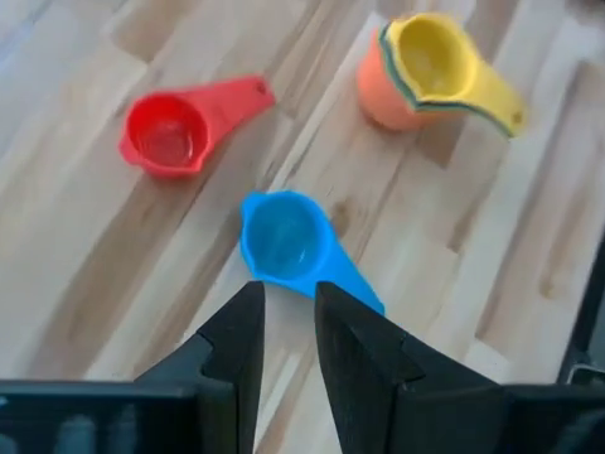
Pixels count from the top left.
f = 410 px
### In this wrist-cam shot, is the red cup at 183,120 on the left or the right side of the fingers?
Left.

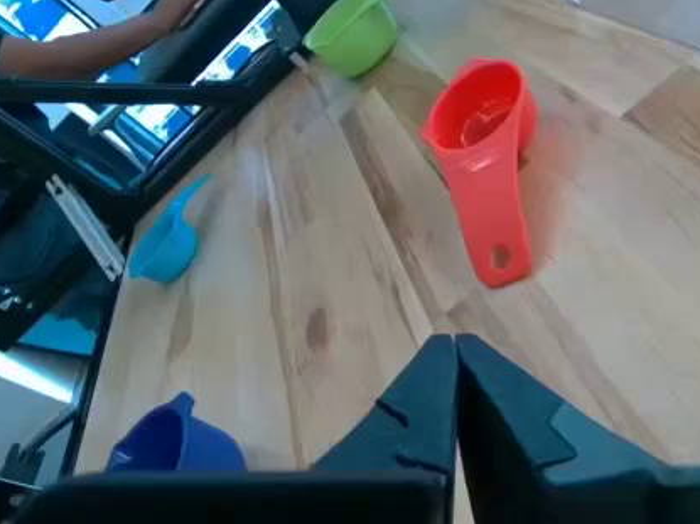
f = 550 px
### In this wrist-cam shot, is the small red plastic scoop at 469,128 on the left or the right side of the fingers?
Right.

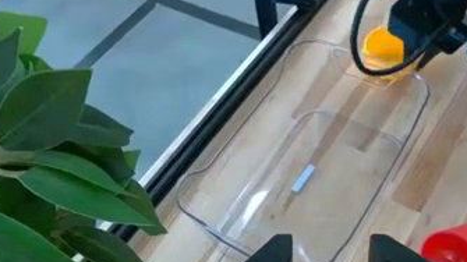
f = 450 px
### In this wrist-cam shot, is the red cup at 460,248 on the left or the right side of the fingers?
Right.

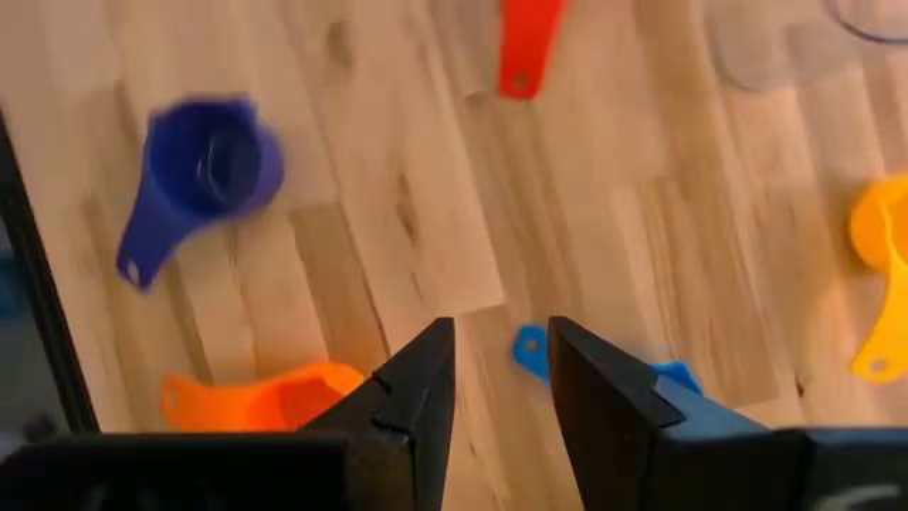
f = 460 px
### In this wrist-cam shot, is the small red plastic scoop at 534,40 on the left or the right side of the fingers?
Right.

